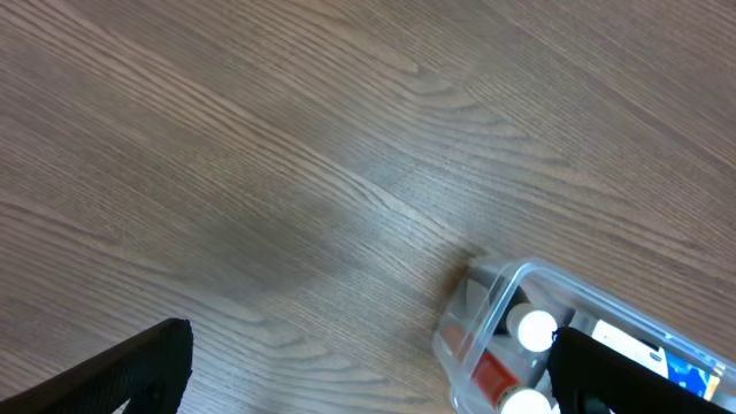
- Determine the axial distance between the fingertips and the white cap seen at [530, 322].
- 12.8 cm.
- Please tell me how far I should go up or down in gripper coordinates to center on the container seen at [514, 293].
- The gripper should go 11.6 cm down.
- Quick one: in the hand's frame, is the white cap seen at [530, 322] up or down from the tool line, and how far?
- It's 11.4 cm down in the gripper's frame.
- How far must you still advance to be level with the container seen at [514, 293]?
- 16.2 cm along the approach axis.
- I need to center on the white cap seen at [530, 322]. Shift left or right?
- Confirmed: right.
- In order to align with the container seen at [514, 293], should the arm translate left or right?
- That's right.
